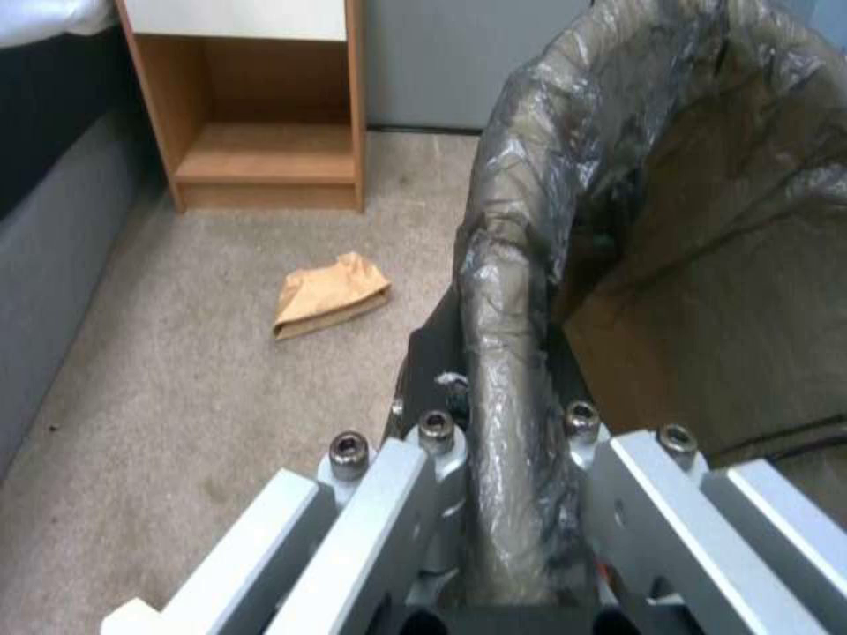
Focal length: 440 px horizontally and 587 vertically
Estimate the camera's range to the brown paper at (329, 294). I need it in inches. 28.0 inches or so.
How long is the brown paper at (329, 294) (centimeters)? Approximately 18.0 centimeters.
